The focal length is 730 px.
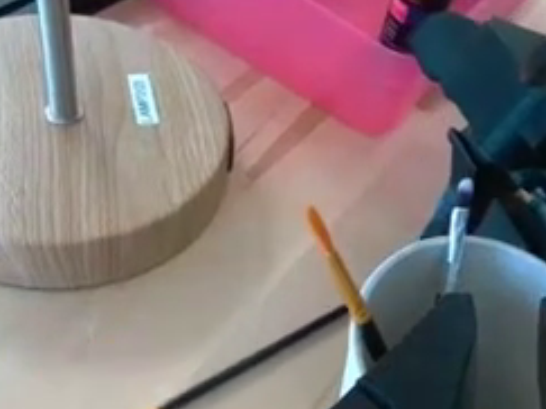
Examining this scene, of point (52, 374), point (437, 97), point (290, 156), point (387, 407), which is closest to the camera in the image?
point (387, 407)

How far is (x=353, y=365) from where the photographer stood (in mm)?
203

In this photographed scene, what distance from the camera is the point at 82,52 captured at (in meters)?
0.373

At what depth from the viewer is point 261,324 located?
1.074 ft

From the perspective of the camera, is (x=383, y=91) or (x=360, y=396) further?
(x=383, y=91)

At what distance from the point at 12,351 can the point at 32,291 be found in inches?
1.09

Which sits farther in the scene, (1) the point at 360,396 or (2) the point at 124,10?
(2) the point at 124,10

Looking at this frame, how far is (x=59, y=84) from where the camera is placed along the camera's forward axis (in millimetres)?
327

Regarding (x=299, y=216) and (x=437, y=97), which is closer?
(x=299, y=216)

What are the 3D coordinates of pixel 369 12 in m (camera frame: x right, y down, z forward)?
(0.065, -0.129, 0.488)

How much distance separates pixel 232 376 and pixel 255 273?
53mm

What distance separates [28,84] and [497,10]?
28.3cm

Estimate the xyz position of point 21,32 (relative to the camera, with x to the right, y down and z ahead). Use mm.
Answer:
(-114, -80, 375)

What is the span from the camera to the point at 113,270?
1.065ft

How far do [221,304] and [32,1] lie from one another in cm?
20.6

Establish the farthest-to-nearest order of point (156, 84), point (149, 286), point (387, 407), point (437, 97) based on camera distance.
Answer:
point (437, 97) → point (156, 84) → point (149, 286) → point (387, 407)

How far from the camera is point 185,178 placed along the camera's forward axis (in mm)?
332

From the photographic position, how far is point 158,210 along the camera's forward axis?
0.319m

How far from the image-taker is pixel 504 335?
0.245 m

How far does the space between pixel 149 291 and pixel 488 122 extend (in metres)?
0.165

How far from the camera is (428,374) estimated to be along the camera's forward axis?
0.251 feet

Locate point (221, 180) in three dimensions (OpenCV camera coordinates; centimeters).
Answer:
(-2.2, -1.1, 35.3)

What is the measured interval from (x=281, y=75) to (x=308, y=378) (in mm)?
184
